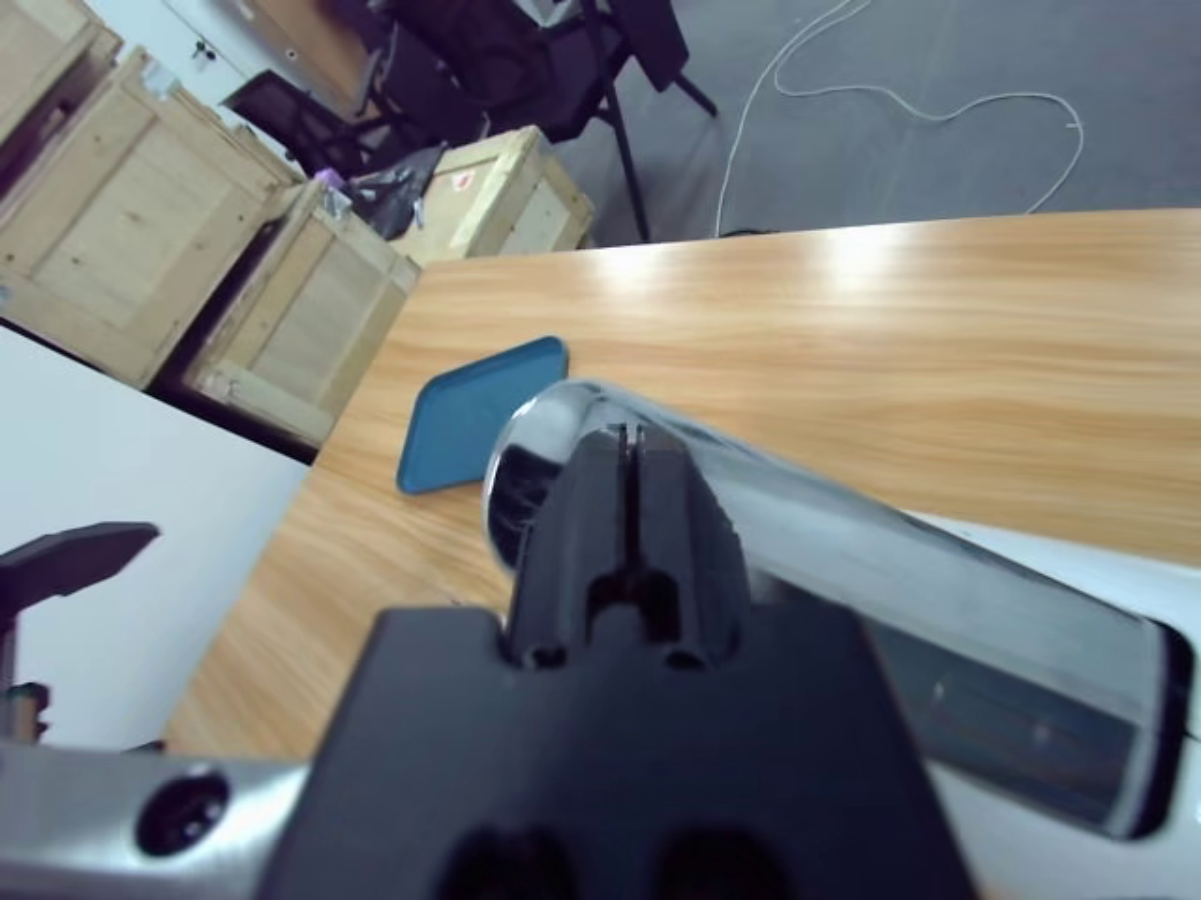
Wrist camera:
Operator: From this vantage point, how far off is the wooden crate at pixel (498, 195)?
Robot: approx. 126.2 cm
